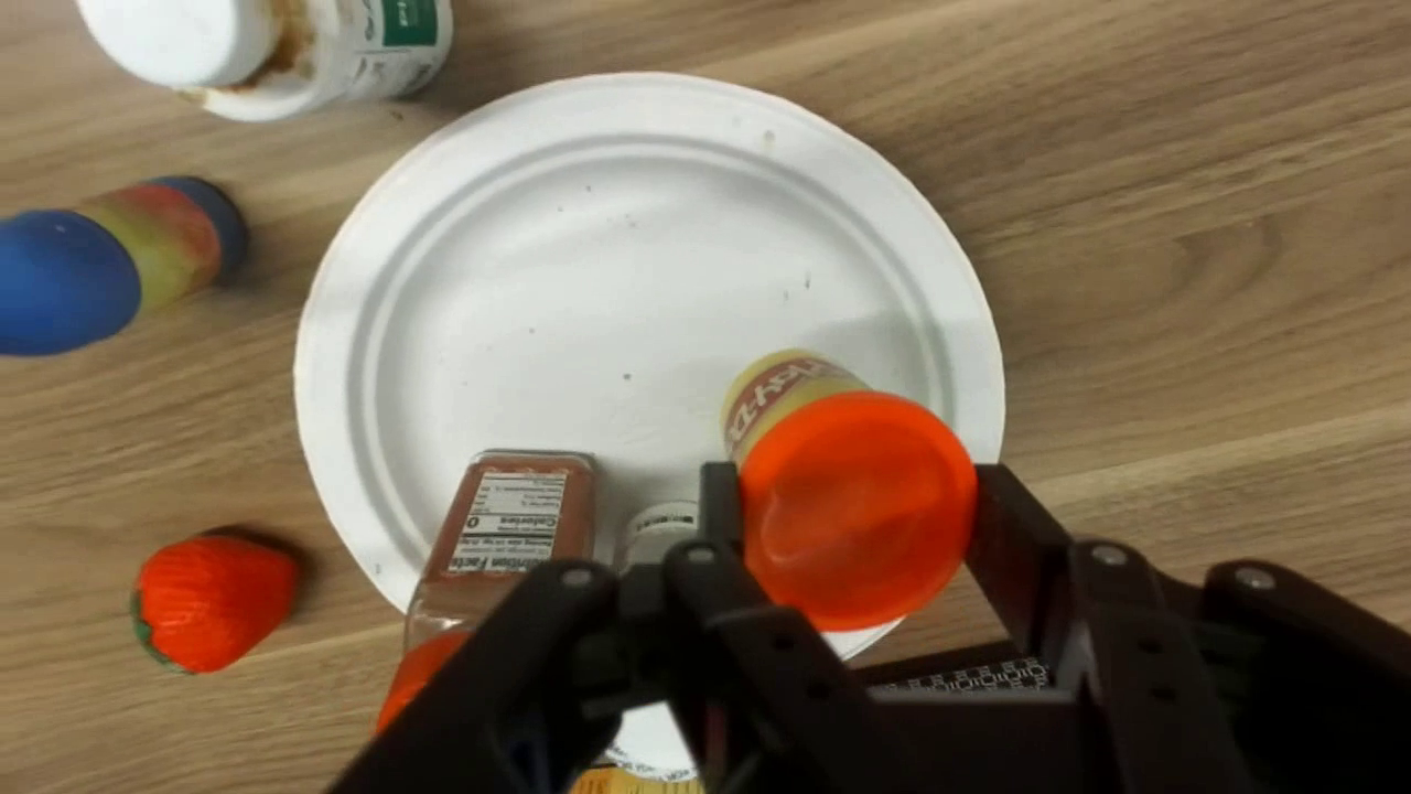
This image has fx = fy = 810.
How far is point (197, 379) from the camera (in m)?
0.27
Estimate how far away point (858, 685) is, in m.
0.09
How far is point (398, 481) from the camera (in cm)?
26.8
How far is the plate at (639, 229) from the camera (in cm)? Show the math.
Actual size ≈ 19.8 cm
Opposite edges: (296, 395), (945, 227)
Size in the image = √((945 − 296)² + (395 − 227)²) = 670 px
Distance = focal length × actual size / size in the image = 810 × 19.8 / 670 = 23.9 cm
